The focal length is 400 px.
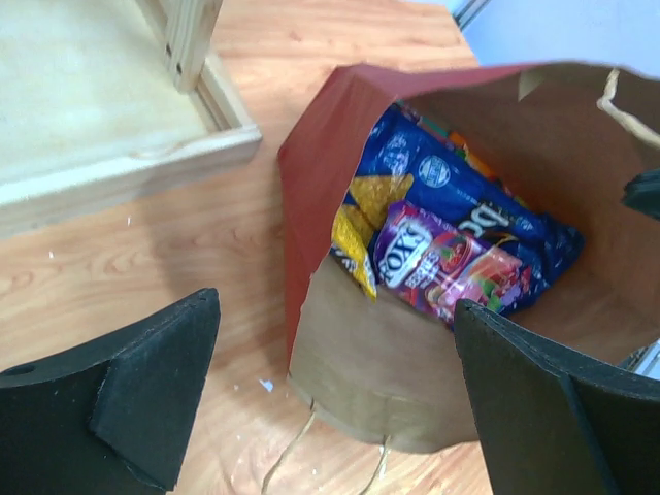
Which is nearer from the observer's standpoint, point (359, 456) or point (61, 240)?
point (61, 240)

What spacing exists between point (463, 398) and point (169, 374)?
1.074 ft

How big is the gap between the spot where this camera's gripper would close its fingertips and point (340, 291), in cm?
26.5

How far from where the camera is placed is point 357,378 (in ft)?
1.180

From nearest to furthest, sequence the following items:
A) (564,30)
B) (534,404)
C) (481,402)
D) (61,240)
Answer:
1. (534,404)
2. (481,402)
3. (61,240)
4. (564,30)

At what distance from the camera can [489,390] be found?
11.2 cm

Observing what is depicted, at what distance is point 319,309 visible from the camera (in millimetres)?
386

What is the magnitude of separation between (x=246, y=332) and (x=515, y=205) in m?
0.272

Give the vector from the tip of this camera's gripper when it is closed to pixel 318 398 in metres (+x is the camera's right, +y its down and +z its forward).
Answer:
(-0.014, 0.097, 0.166)

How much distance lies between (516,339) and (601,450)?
0.036 m

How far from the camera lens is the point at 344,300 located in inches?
16.16

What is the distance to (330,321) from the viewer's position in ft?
1.269

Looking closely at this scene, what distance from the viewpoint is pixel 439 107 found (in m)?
0.374

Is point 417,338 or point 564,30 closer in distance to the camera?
point 417,338

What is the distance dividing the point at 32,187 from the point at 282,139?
0.840ft

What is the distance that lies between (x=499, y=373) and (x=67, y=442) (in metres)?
0.096

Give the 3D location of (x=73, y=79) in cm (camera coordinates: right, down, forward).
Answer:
(-24.3, -15.9, 36.8)

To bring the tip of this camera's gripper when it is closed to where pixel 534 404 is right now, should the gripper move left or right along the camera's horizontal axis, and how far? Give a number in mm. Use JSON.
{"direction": "right", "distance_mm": 44}

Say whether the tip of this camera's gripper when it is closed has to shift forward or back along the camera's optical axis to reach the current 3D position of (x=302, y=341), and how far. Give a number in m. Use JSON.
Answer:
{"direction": "forward", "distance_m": 0.202}

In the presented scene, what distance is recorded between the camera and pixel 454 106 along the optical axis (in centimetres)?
36.3

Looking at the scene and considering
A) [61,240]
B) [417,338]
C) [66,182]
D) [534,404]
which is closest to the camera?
[534,404]

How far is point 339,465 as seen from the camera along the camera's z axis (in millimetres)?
368

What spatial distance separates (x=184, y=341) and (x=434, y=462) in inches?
15.22

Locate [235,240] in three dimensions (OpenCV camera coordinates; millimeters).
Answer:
(-99, -10, 397)

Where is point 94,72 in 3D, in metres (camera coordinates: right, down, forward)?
(-0.232, -0.171, 0.381)

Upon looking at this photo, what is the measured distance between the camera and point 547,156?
0.336 metres
